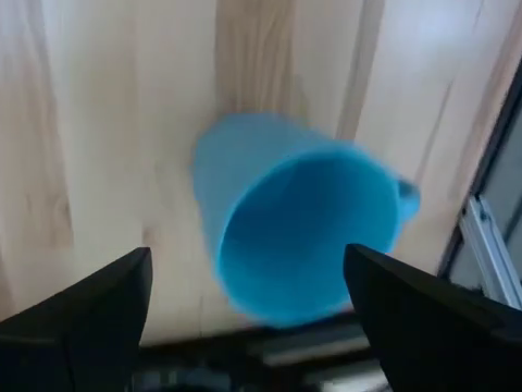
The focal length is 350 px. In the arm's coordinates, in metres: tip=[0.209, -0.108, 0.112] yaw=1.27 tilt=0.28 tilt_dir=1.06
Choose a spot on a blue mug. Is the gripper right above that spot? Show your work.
Blue mug: pixel (299, 197)
Spot straight below the gripper: (178, 155)
Offset right in the picture ≈ 0.069 m
Offset up in the picture ≈ -0.025 m
Picture right, in the arm's axes = (cos(yaw), sin(yaw)) = (cos(1.27), sin(1.27)) = (0.296, 0.955)
Picture up, in the arm's axes = (-sin(yaw), cos(yaw)) = (-0.955, 0.296)
Move = offset right × picture right + offset up × picture up = 0.069 × (0.296, 0.955) + (-0.025) × (-0.955, 0.296) = (0.044, 0.058) m
Target = tip + move = (0.209, -0.108) + (0.044, 0.058) = (0.253, -0.050) m
Length of the move = √(0.044² + 0.058²) = 0.073 m
Lined up (within 0.02 m)? 0.073 ≥ 0.02, so no
